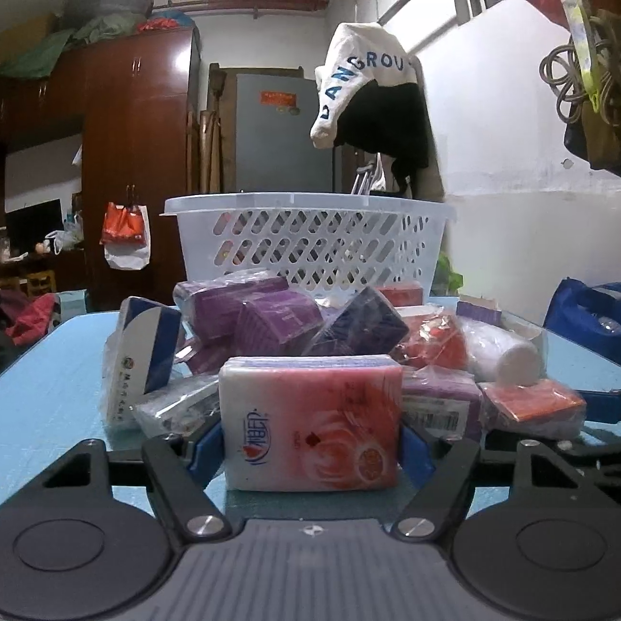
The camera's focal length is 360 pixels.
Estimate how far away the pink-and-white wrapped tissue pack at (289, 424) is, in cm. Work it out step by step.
True size ~ 6.3 cm
Endpoints: (222, 426), (400, 422)
Size in the image = sqrt((400 - 222)**2 + (426 - 422)**2) = 178 px
Distance from the camera = focal length * true size / size in the image = 360 * 6.3 / 178 = 12.7 cm
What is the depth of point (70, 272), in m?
2.129
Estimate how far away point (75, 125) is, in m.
1.942
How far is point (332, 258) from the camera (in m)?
0.314
